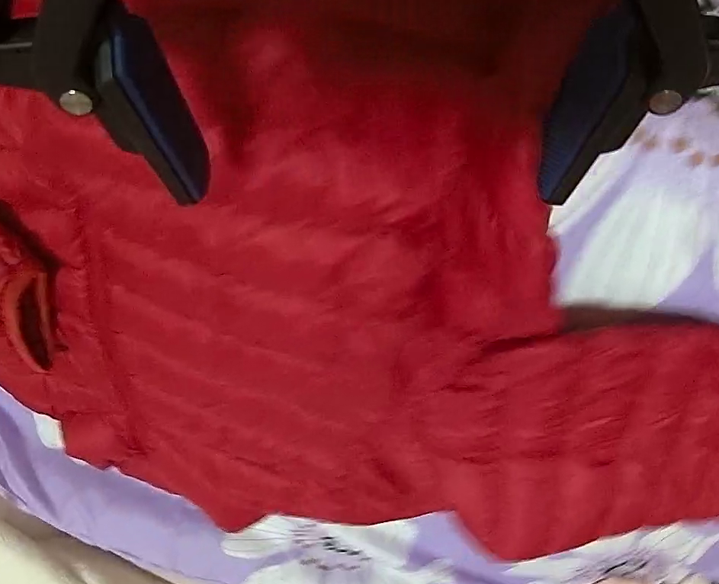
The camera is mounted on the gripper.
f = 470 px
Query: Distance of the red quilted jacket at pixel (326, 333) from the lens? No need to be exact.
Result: 19 cm.
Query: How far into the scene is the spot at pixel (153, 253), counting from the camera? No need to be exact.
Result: 19 cm.
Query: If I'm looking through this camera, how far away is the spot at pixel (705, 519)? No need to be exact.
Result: 22 cm.
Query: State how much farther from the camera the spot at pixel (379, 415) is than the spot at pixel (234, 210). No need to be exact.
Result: 6 cm.
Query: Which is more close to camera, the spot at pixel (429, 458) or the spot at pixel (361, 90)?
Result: The spot at pixel (361, 90).
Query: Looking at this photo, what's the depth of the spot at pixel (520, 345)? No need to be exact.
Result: 18 cm.
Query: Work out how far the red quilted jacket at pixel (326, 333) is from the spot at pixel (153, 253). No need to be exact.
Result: 8 cm.
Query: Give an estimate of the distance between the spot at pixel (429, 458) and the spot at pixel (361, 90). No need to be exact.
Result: 17 cm.
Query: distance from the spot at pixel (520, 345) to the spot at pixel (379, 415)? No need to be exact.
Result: 8 cm.
